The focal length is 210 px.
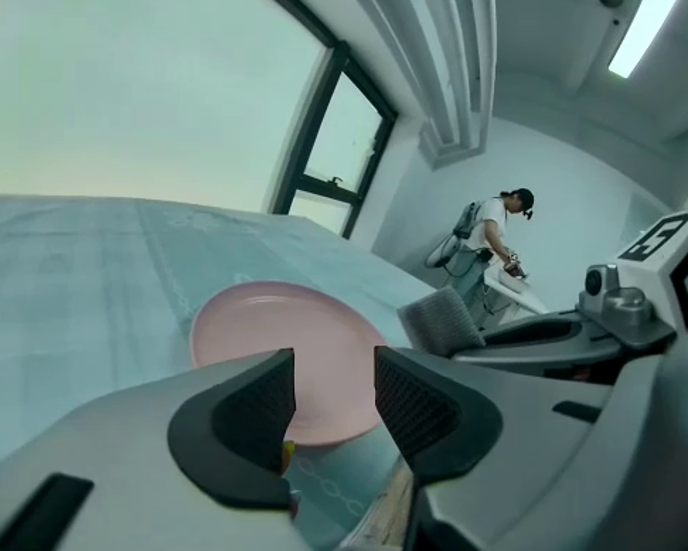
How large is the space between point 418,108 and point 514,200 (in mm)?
1177

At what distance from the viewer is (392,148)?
1.743 m

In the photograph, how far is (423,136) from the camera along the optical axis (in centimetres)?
174.5

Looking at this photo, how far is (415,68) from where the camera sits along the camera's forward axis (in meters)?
1.078

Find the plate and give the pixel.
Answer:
(285, 344)

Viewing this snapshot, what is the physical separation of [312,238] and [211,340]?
57.7cm

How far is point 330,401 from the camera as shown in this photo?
0.227 meters

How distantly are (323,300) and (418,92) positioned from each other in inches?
72.26

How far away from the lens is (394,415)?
8.6 centimetres

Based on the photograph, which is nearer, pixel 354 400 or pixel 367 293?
pixel 354 400

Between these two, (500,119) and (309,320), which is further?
(500,119)

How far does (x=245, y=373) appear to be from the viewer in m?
0.077

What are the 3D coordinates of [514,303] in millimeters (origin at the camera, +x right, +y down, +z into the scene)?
(1336, 262, 1452)

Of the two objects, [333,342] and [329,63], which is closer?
[333,342]

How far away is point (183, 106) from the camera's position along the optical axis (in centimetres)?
59.1

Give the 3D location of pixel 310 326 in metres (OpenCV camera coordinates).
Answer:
(-0.051, 0.079, 0.328)

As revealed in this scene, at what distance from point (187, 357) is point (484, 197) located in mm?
2909

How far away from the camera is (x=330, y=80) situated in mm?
964
